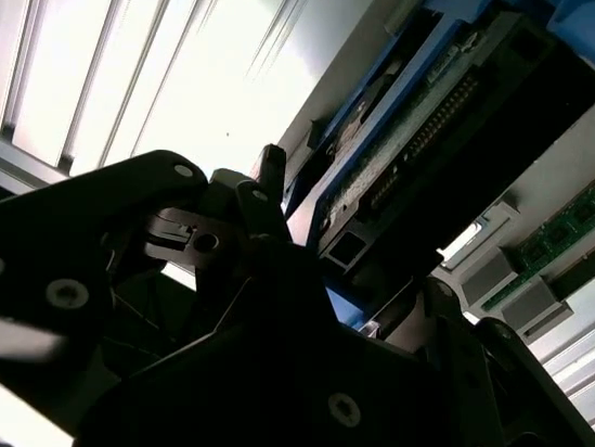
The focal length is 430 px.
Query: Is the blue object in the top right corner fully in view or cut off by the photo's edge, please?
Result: Cut off by the edge
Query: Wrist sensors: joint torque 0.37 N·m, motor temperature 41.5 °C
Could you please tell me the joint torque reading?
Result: 0.37 N·m
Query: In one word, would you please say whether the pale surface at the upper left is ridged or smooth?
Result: Ridged
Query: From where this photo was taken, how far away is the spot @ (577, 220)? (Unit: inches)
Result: 9.2 in
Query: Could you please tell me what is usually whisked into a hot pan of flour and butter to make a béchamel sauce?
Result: Milk
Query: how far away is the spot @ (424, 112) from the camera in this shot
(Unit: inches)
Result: 4.0 in
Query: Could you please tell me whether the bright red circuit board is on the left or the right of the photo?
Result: The circuit board is on the right, but it is green rather than red.
